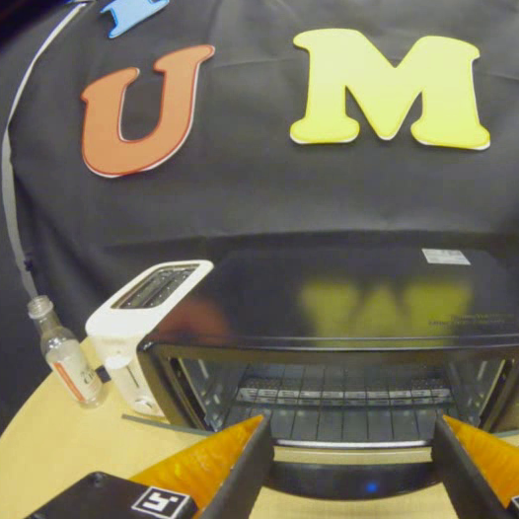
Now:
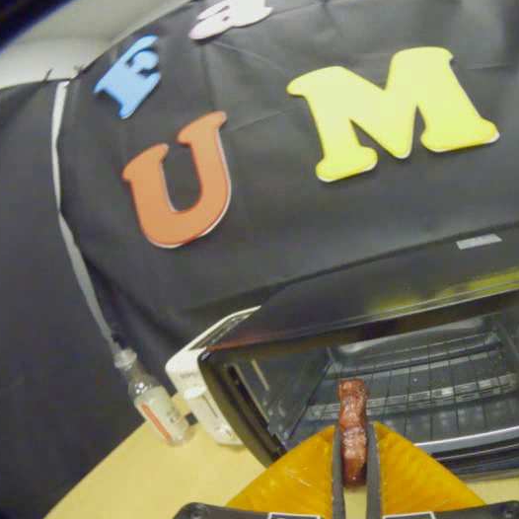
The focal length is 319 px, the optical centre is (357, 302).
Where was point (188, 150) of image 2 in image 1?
[161, 79]
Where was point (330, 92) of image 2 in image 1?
[337, 53]
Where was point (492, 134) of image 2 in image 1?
[483, 143]
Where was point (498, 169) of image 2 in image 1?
[475, 178]
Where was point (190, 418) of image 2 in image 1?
[102, 374]
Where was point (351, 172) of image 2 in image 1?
[327, 139]
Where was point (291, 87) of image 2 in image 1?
[298, 38]
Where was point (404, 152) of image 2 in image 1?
[388, 134]
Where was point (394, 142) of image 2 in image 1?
[382, 122]
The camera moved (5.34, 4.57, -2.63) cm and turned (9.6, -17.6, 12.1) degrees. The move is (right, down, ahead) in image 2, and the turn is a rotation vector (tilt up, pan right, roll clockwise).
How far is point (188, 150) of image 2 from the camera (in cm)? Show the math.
Same point in image 1: (161, 79)
Lens distortion: too large to triangulate
Depth by eye ≈ 56.7 cm
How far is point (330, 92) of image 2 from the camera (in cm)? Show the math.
Same point in image 1: (337, 53)
Lens distortion: too large to triangulate
Depth by eye ≈ 50.4 cm
